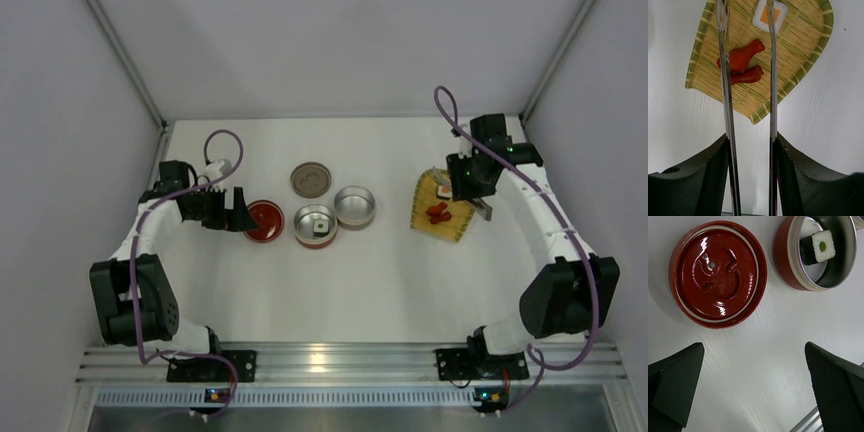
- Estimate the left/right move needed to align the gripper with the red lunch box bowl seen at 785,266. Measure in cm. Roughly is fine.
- Probably 4 cm to the right.
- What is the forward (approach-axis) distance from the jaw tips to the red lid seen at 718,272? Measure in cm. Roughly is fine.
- Approx. 9 cm.
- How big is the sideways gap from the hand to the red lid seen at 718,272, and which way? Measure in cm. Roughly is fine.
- That's 4 cm to the left.
